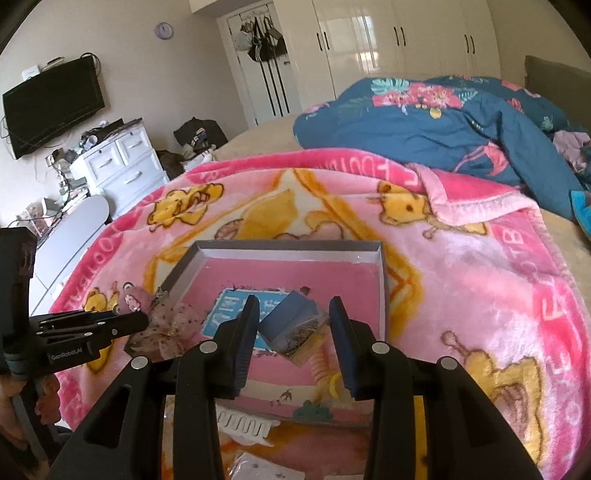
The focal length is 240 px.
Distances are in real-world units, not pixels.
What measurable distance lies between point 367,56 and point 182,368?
2684mm

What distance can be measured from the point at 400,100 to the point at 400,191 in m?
0.23

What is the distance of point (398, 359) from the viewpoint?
0.213 ft

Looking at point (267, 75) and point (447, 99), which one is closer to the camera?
point (447, 99)

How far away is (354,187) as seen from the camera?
455 millimetres

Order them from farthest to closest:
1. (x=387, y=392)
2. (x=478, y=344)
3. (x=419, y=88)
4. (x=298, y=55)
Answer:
(x=298, y=55) → (x=419, y=88) → (x=478, y=344) → (x=387, y=392)

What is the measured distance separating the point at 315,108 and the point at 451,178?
72.4 cm

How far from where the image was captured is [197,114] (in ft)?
7.21

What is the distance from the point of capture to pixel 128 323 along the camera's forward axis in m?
0.16

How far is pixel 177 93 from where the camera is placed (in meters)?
1.85

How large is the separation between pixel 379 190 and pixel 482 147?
292 millimetres

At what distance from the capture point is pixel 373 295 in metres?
0.28

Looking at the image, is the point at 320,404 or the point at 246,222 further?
the point at 246,222

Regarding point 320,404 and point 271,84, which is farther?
point 271,84

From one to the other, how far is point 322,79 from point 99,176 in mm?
2243

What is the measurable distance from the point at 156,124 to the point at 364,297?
2.27 m

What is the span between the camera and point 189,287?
0.35m

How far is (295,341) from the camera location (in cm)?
10.6

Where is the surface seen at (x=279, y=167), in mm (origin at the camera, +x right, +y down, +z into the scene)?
(-43, -191, 596)

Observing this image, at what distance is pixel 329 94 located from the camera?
85.56 inches

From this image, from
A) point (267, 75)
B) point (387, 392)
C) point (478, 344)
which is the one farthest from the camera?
point (267, 75)

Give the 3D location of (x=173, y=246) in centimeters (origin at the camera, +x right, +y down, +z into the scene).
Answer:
(-25.9, 1.2, 45.2)

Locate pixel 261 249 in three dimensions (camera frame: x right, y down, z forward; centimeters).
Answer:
(-5.3, 1.4, 35.9)
